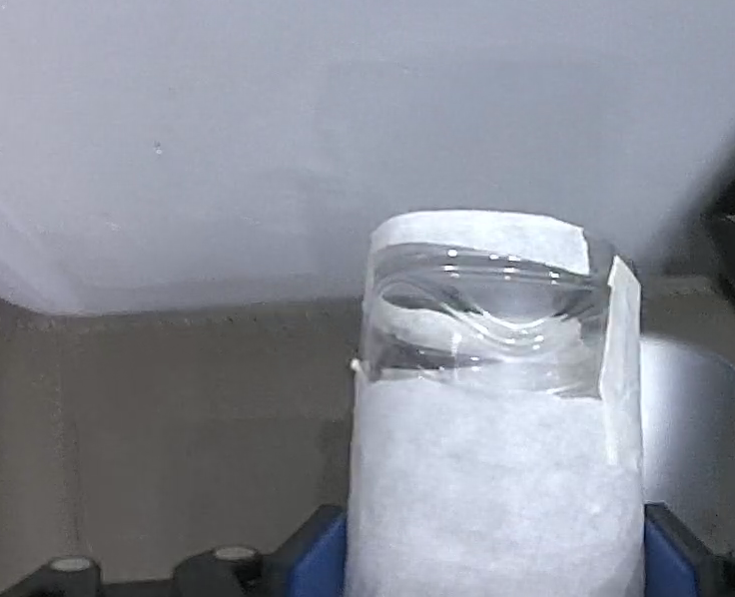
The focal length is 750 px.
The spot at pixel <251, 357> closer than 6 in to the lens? nope
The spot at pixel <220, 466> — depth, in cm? 27.5 cm
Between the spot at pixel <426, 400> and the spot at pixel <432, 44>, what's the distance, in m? 0.170 m
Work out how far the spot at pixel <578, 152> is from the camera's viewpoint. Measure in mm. 305 mm
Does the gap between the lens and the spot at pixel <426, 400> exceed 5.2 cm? yep
